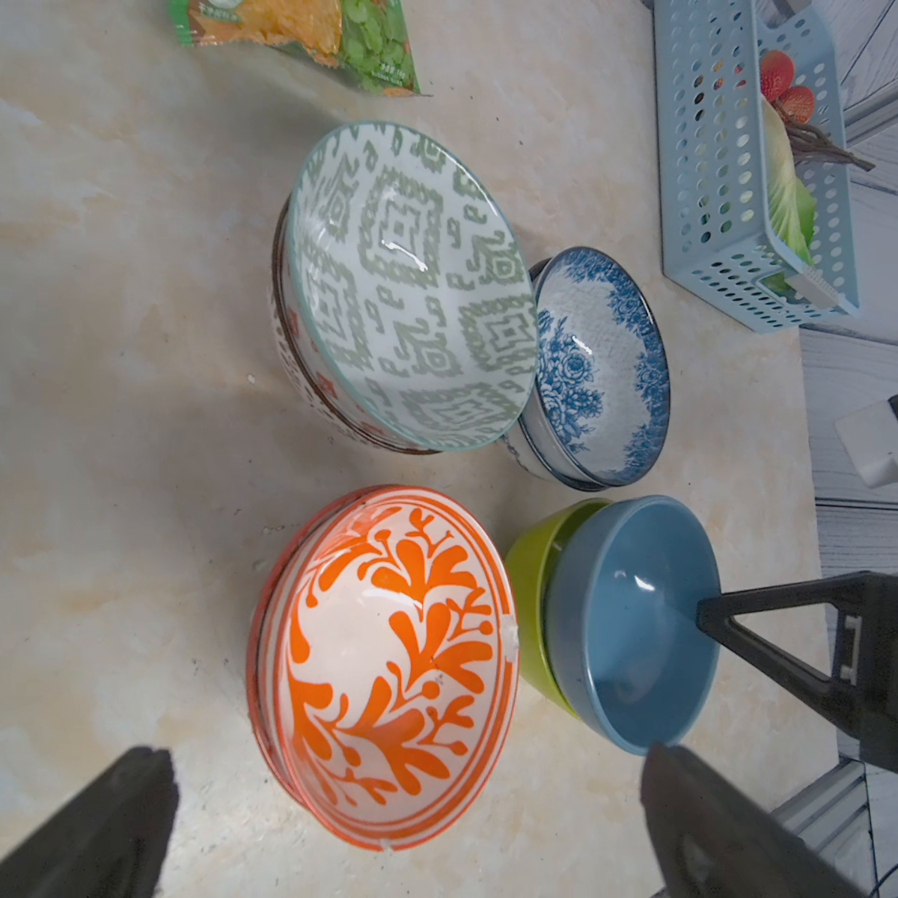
With respect to the TCP, which is closer, the orange-white leaf-patterned bowl at pixel (391, 684) or the lime-green bowl at pixel (531, 559)?
The orange-white leaf-patterned bowl.
Would you say the blue floral bowl at pixel (596, 413) is left or right of the gripper?
Right.
Depth estimate for the blue floral bowl at pixel (596, 413), please.
Roughly 30.1cm.
